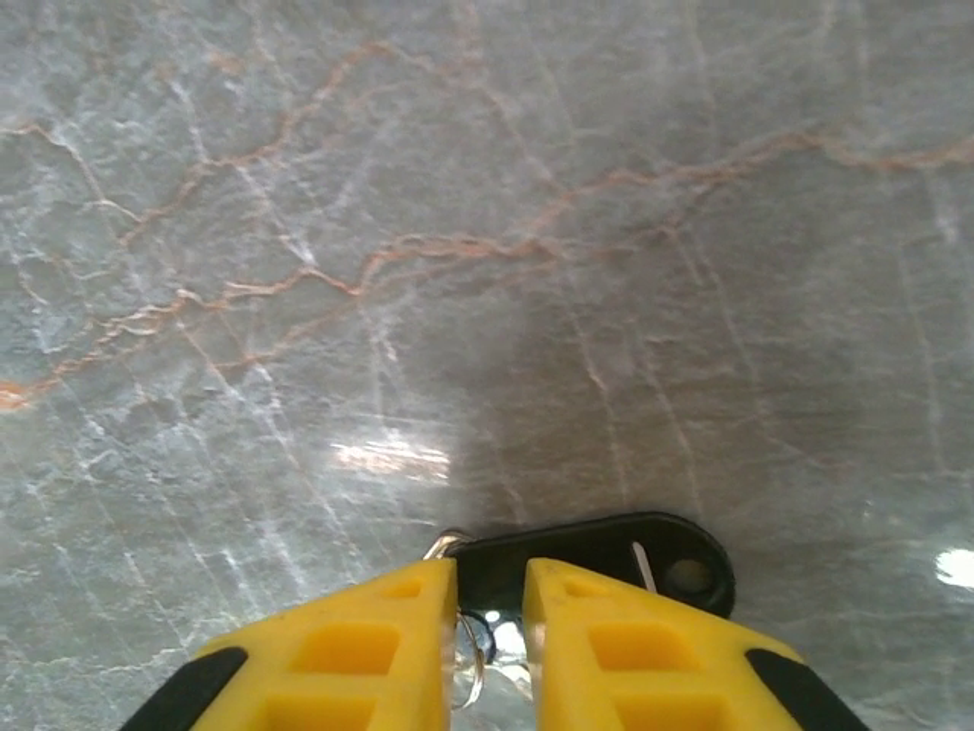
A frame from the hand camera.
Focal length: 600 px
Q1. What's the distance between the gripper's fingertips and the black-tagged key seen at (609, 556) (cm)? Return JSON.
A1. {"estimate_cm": 1.9}

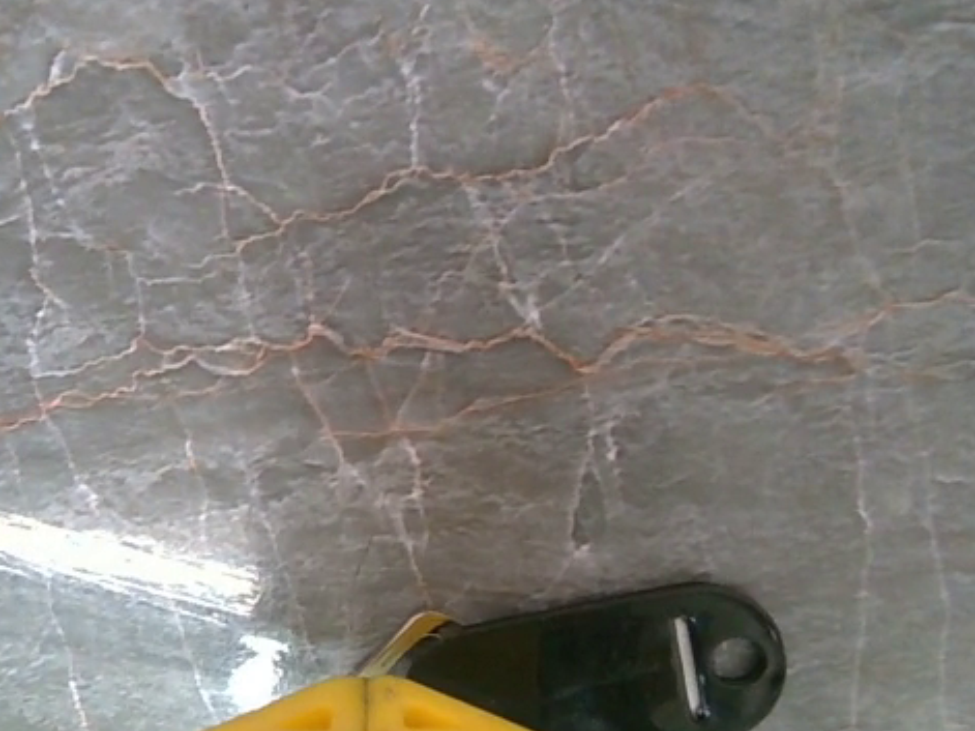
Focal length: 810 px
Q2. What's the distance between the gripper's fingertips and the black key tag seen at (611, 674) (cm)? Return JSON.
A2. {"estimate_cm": 3.1}

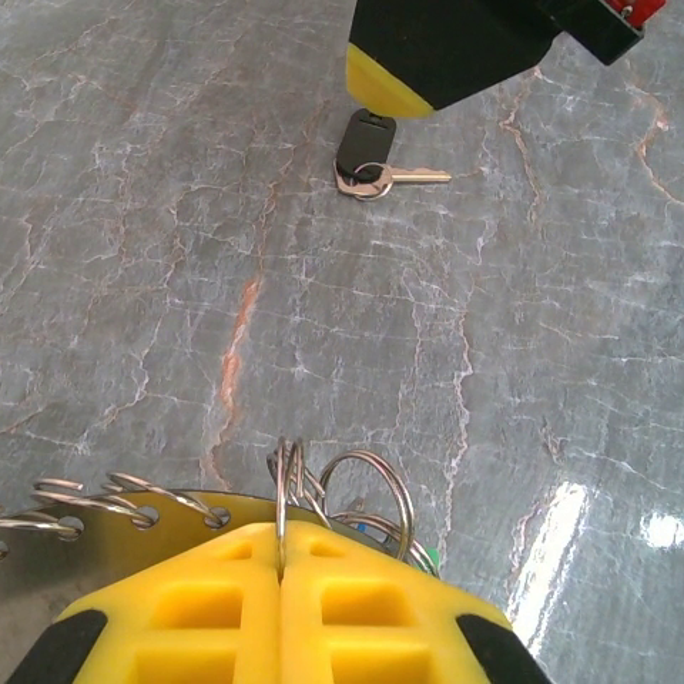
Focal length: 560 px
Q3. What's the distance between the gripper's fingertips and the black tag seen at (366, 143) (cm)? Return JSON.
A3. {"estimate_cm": 20.0}

